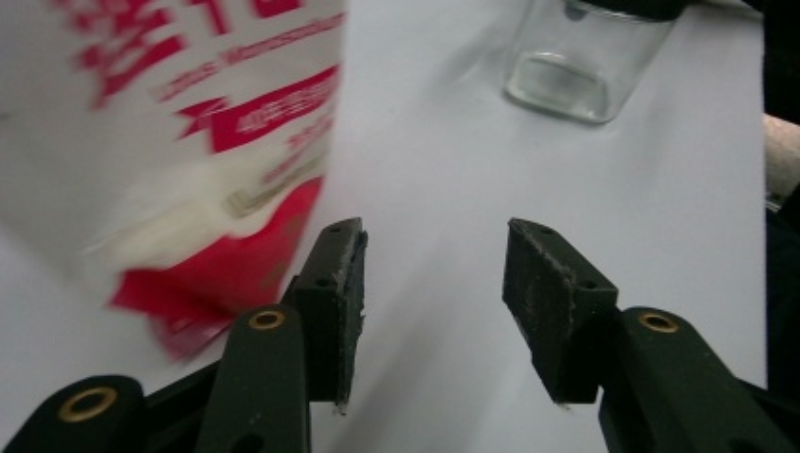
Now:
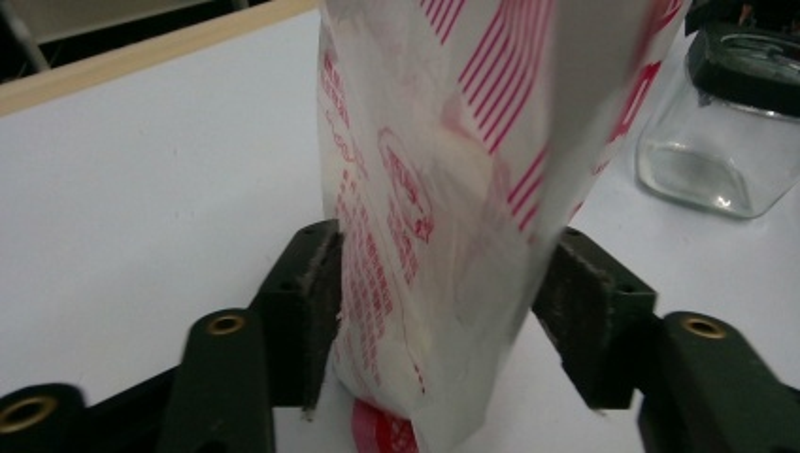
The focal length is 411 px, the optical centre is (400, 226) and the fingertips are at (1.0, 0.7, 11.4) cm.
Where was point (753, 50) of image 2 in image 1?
out of view
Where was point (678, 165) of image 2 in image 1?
[545, 76]
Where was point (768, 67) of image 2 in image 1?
out of view
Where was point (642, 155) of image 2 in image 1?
[514, 67]
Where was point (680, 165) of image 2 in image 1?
[547, 76]
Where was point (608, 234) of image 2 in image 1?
[462, 140]
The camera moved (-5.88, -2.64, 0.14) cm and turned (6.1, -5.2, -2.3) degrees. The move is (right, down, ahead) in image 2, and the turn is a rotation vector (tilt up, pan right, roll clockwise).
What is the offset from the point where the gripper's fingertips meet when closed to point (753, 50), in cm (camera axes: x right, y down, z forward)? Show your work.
Match in image 1: out of view, so can't triangulate
Estimated depth ≈ 21.1 cm
Right of the camera ≈ 18.3 cm
Down from the camera ≈ -9.2 cm
From the fingertips = (right, down, depth) − fingertips = (18.3, -9.2, 21.1) − (1.0, 0.7, 11.4) = (17.3, -9.9, 9.7) cm
Between the fingers? no
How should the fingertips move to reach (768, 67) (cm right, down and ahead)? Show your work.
Match in image 1: out of view, so can't triangulate
Estimated depth ≈ 19.7 cm
Right of the camera ≈ 17.8 cm
Down from the camera ≈ -7.7 cm
From the fingertips = (right, down, depth) − fingertips = (17.8, -7.7, 19.7) − (1.0, 0.7, 11.4) = (16.8, -8.4, 8.3) cm
Between the fingers? no
